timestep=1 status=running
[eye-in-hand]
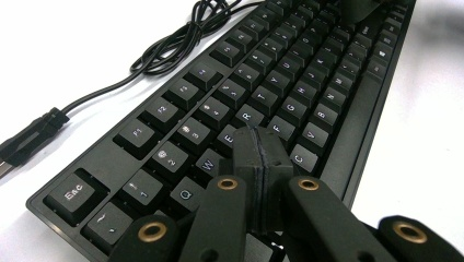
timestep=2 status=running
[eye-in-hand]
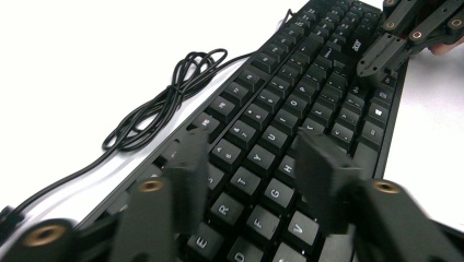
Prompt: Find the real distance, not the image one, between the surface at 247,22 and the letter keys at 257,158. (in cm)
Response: approx 19.4 cm

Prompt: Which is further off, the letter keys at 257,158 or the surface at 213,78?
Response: The surface at 213,78 is farther.

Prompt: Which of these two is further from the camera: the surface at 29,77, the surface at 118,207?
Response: The surface at 29,77 is further away.

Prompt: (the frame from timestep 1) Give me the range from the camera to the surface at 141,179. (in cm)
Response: About 11.0 cm.

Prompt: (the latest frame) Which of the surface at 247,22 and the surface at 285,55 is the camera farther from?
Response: I'd go with the surface at 247,22.

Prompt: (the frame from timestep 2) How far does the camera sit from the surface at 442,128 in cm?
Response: About 20.9 cm from the camera.

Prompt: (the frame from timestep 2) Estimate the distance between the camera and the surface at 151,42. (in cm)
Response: Approximately 23.3 cm.

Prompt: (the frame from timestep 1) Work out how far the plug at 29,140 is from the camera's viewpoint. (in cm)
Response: Roughly 12.2 cm from the viewpoint.

